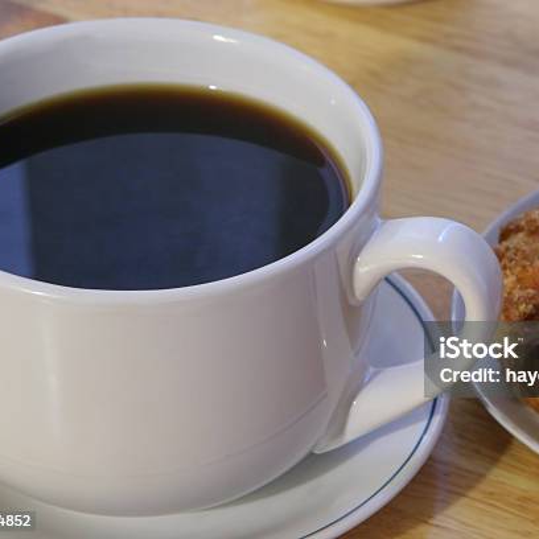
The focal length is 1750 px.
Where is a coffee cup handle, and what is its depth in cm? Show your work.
Location: (419, 254)
Edge pixels: (337, 447), (456, 222)
Size in pixels = sqrt((456 - 337)^2 + (447 - 222)^2) = 255 px
True size: about 5.7 cm
Distance = focal length * true size / size in pixels = 1750 * 5.7 / 255 = 39.1 cm
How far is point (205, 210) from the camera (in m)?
0.416
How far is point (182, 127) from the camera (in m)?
0.443
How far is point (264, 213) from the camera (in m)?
0.412
